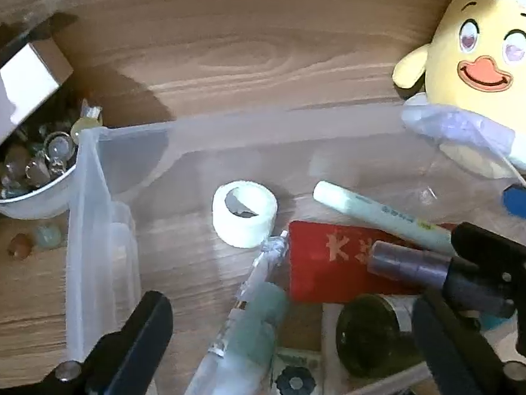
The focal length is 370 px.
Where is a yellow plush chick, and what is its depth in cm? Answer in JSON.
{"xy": [503, 57], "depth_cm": 23.6}
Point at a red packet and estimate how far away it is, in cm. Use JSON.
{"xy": [327, 254], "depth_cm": 21.1}
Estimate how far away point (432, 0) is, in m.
0.305
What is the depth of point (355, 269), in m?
0.208
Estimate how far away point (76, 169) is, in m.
0.155
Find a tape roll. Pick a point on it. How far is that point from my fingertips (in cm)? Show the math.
Where the fingertips would meet: at (291, 296), depth ~ 13.1 cm
Tape roll: at (244, 208), depth ~ 23.1 cm
Forward = object depth - fingertip depth = 23.1 - 13.1 = 10.0 cm
Right of the fingertips ~ -3.0 cm
Down from the fingertips ~ -3.0 cm
Total distance = sqrt(forward**2 + right**2 + down**2) = sqrt(10.0**2 + (-3.0)**2 + (-3.0)**2) = 10.9 cm
